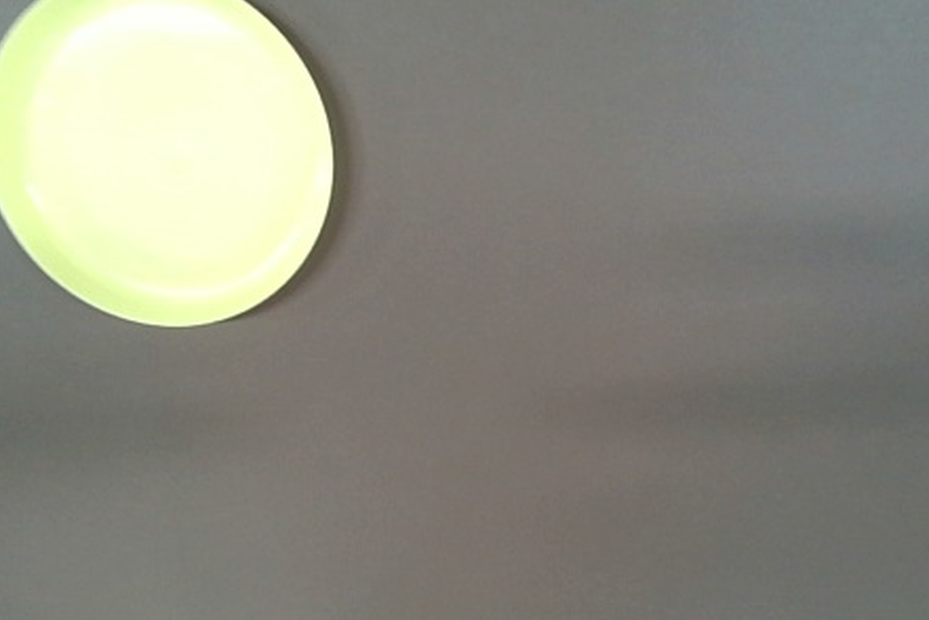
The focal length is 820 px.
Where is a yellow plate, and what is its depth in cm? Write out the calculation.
Pixel: (154, 127)
Edge pixels: (38, 264), (273, 28)
Apparent size = √((273 − 38)² + (264 − 28)²) = 333 px
Physical size ≈ 18.4 cm
Depth = focal length × physical size / apparent size = 820 × 18.4 / 333 = 45.3 cm
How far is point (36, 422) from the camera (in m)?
0.498
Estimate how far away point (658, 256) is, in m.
0.467
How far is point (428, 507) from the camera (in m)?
0.519
